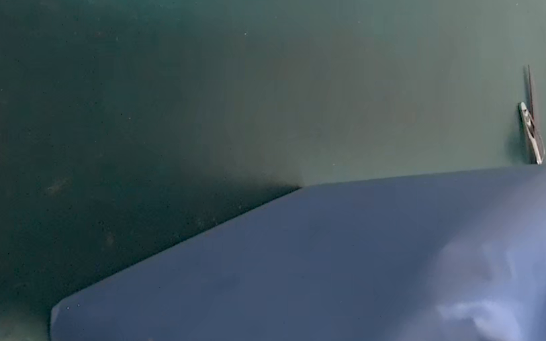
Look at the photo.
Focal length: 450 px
Of the two, the spot at pixel <538, 109> and the spot at pixel <180, 108>, the farther is the spot at pixel <538, 109>.
The direct distance between the spot at pixel <538, 109> and the spot at pixel <144, 215> works out to 48.8 cm.
Measured from the camera, the spot at pixel <246, 202> is 20.9 cm away.
